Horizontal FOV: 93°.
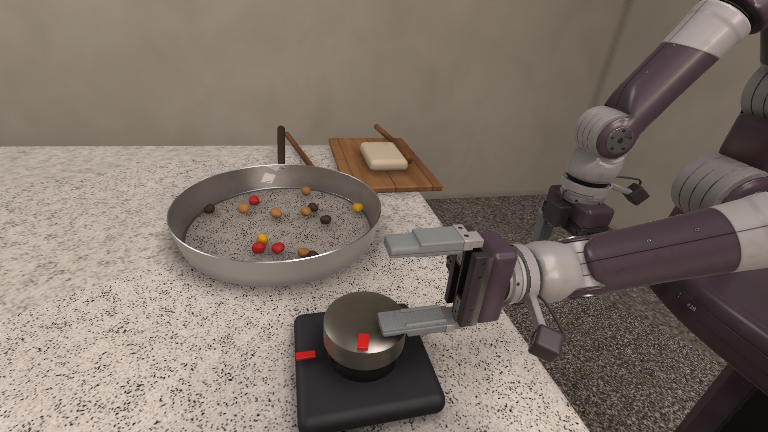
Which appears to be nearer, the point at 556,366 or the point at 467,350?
the point at 467,350

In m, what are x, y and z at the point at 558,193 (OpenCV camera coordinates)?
(0.278, -0.036, 0.584)

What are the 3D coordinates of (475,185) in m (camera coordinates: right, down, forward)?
(0.721, -0.240, 2.891)

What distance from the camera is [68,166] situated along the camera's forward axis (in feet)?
3.063

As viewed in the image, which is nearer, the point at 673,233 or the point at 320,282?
the point at 673,233

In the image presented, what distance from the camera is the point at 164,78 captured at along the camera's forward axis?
204.3 cm

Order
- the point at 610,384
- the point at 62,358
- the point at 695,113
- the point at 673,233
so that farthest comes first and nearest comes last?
1. the point at 695,113
2. the point at 610,384
3. the point at 62,358
4. the point at 673,233

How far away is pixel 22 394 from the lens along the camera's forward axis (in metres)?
0.415

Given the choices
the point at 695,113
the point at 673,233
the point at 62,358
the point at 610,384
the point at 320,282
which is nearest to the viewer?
the point at 673,233

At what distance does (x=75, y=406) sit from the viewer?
40.8 centimetres

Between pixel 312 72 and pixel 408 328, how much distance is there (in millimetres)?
2105

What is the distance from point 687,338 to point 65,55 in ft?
11.169

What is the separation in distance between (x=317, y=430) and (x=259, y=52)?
215.3 cm

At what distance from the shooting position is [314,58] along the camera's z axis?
217.0cm

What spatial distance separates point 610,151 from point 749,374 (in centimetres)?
34.6

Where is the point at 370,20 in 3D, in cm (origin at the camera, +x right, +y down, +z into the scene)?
(-7.9, -114.0, 213.9)

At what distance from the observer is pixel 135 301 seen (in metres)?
0.551

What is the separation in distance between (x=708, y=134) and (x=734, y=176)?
6.544ft

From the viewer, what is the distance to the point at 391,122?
2.475m

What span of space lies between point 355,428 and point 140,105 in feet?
7.605

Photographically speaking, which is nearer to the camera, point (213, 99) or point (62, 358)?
point (62, 358)

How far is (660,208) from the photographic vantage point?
230.4 cm

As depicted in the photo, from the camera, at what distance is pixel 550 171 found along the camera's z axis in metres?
2.996
